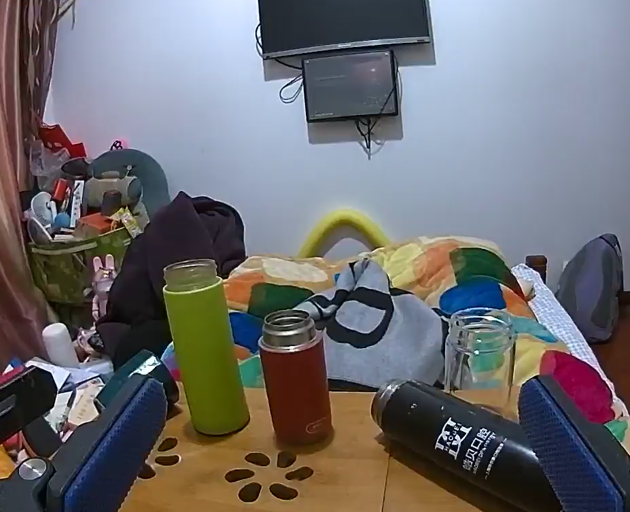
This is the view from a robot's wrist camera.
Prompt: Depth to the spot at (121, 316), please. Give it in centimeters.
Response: 115.2

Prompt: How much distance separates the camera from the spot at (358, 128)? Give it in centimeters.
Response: 183.9

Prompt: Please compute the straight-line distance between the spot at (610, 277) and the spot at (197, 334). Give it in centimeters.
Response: 179.0

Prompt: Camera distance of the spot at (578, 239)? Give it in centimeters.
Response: 176.5

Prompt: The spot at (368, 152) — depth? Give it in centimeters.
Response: 186.4

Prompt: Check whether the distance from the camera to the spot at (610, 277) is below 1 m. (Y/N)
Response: N

